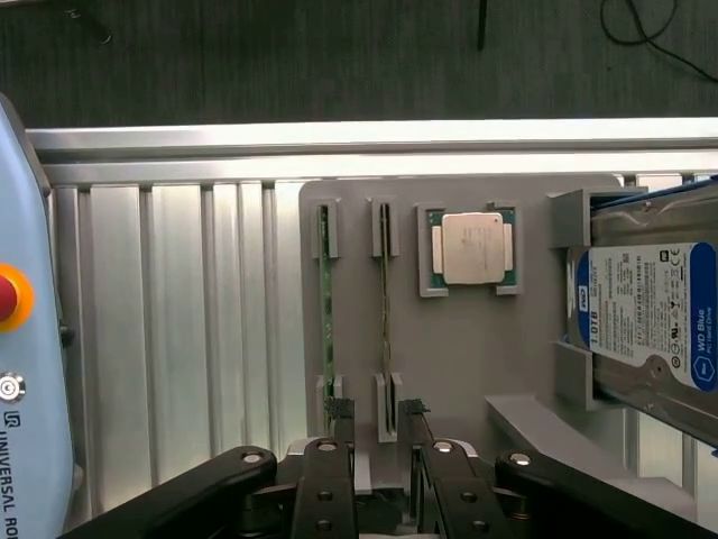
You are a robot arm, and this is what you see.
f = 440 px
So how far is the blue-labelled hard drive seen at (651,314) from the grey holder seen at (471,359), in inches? roughly 4.3 inches
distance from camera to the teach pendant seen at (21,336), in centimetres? roughly 24.0 centimetres
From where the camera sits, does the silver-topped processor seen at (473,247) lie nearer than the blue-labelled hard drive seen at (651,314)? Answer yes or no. no
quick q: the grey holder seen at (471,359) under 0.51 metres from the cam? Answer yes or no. yes
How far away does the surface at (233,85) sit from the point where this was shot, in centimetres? roughly 110.3 centimetres
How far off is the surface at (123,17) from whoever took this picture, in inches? roughly 42.9 inches
